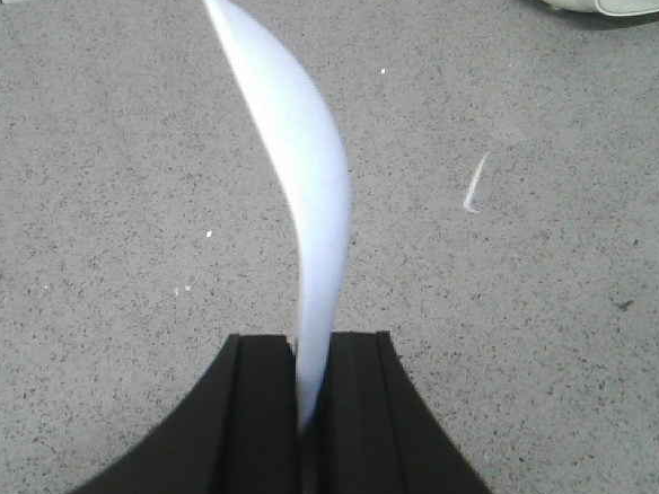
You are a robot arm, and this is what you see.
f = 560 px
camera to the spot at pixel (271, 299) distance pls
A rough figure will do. 38 cm
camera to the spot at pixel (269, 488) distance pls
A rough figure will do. 8 cm
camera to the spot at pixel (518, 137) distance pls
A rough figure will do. 47 cm
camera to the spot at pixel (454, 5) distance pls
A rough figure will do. 55 cm
